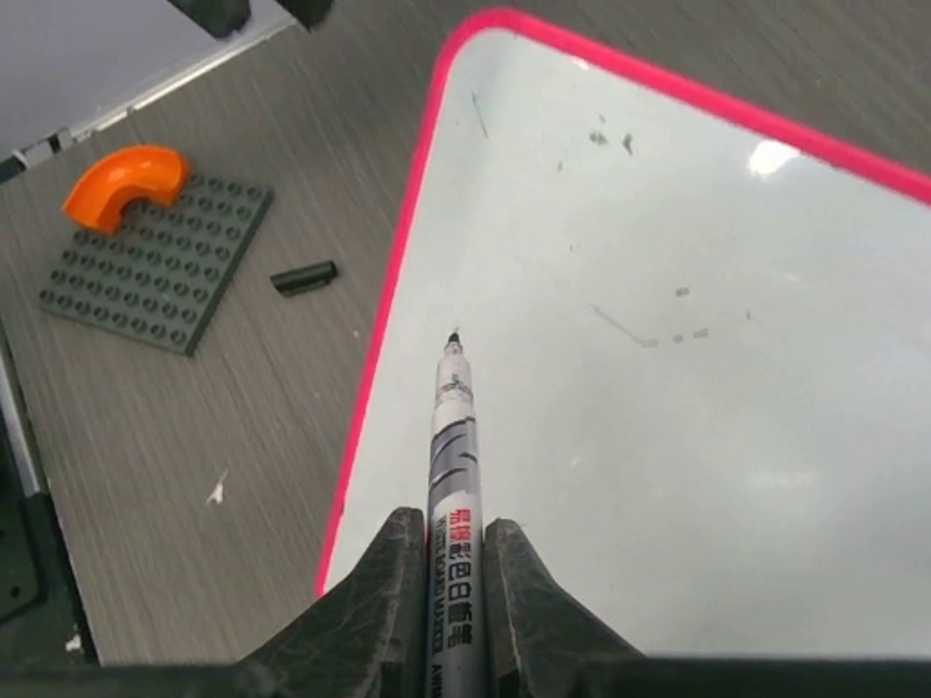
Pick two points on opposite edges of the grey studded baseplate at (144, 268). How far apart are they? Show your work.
True size: about 12.3 cm
Edges: (112, 332), (192, 176)
Size in pixels = sqrt((192 - 112)^2 + (332 - 176)^2) = 175 px
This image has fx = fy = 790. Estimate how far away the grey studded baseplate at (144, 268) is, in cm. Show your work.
Distance from the camera = focal length * true size / size in pixels = 790 * 12.3 / 175 = 55.5 cm
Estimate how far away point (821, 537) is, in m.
0.229
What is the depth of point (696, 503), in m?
0.249
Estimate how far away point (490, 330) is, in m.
0.277
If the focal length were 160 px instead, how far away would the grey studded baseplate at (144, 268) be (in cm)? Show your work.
Distance from the camera = focal length * true size / size in pixels = 160 * 12.3 / 175 = 11.2 cm
